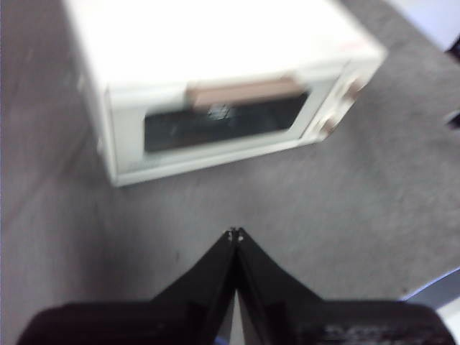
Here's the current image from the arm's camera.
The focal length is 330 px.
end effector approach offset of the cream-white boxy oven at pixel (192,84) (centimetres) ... 22.4
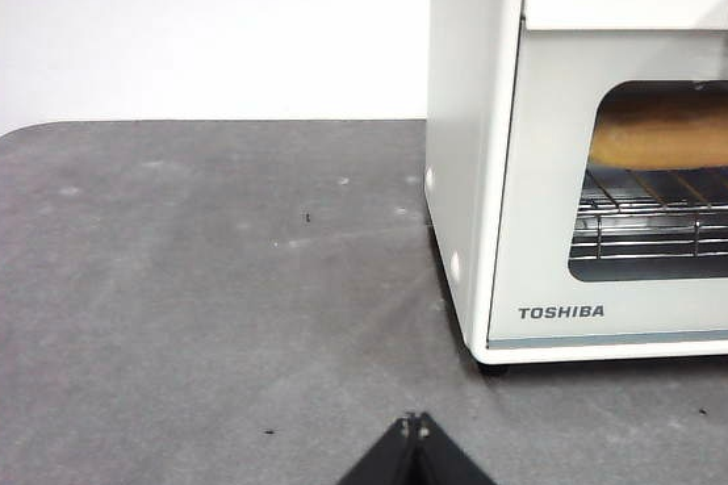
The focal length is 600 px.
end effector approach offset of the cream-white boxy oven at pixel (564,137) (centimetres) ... 13.1
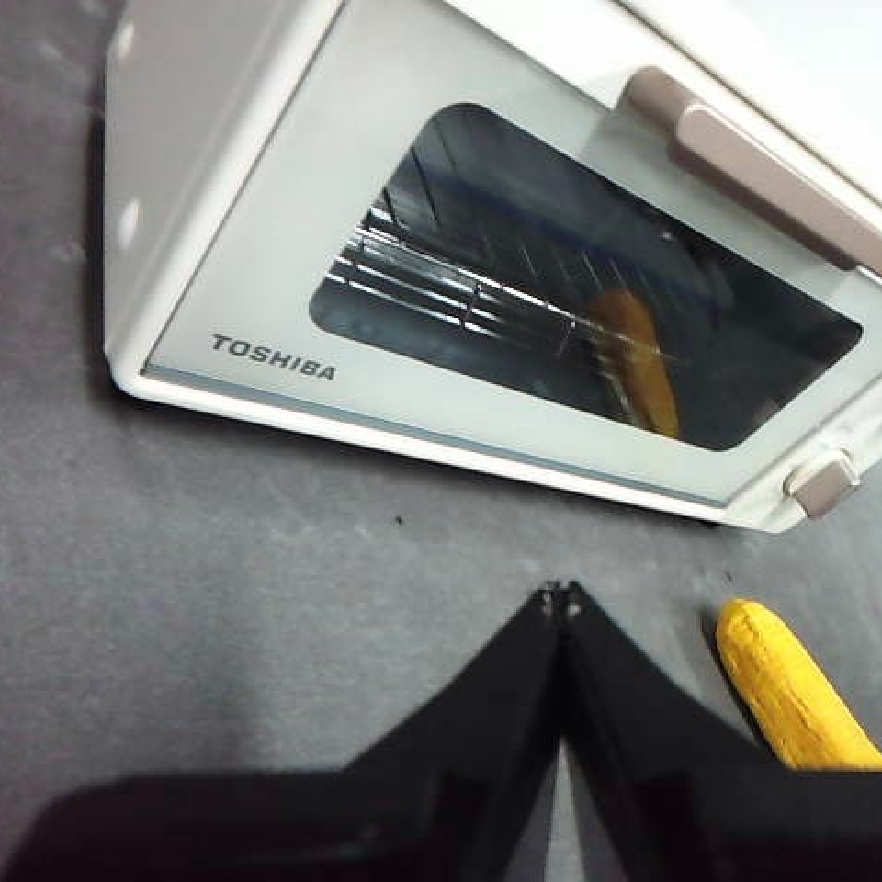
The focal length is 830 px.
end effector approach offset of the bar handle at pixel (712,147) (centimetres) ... 13.0
